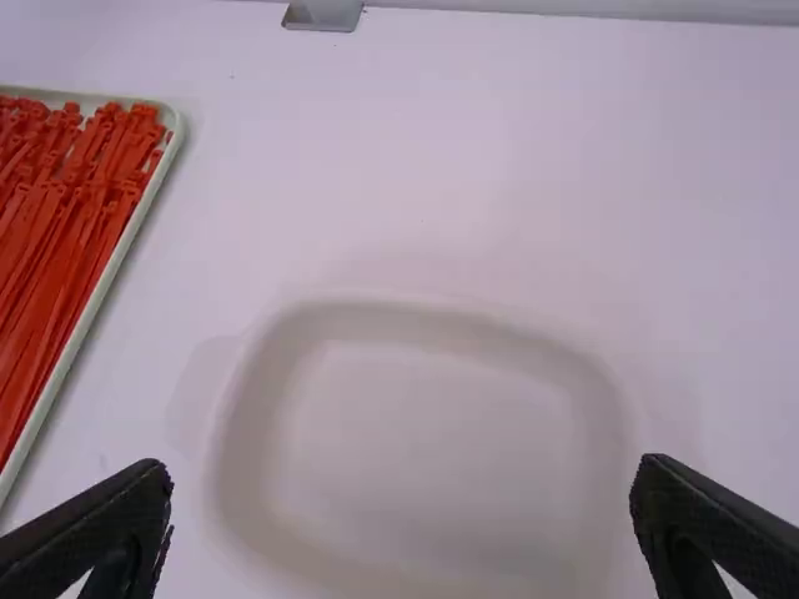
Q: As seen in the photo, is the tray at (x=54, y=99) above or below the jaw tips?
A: The tray at (x=54, y=99) appears above the jaw tips in the photo.
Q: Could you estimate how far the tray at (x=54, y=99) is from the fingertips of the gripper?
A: Estimated at 44.7 cm.
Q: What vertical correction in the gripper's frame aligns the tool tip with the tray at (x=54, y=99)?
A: Shift 5.2 cm up.
